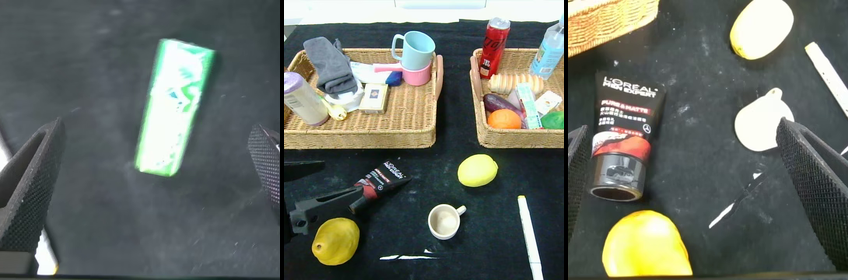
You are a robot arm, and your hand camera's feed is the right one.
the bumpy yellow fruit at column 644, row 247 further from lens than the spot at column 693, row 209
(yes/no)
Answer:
no
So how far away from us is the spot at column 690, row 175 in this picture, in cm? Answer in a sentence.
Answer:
The spot at column 690, row 175 has a depth from the camera of 26.8 cm.
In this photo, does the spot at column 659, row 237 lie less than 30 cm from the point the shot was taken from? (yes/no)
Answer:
yes
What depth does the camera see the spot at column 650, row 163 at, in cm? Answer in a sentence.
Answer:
The z-distance from the camera to the spot at column 650, row 163 is 25.2 cm.
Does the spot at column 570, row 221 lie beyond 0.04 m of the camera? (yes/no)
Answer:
yes
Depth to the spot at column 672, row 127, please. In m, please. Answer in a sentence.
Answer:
The depth of the spot at column 672, row 127 is 0.272 m.
